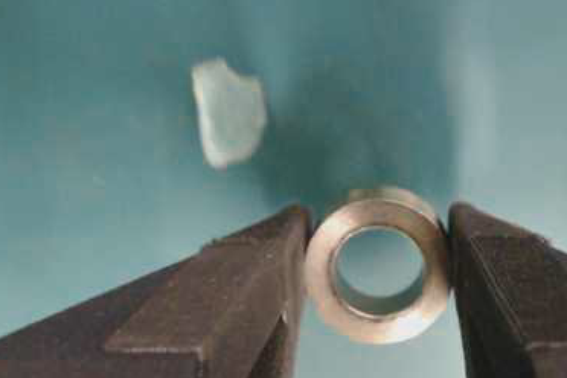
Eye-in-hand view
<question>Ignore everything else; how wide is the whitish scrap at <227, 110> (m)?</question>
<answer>Maybe 0.012 m.</answer>
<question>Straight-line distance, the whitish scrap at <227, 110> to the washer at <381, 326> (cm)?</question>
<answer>Estimated: 4.8 cm.</answer>
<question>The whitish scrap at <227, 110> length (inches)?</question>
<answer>About 0.7 in, I think.</answer>
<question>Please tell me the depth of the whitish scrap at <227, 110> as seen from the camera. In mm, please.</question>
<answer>It's 175 mm away.</answer>
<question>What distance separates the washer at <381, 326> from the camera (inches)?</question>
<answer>6.4 in from the camera.</answer>
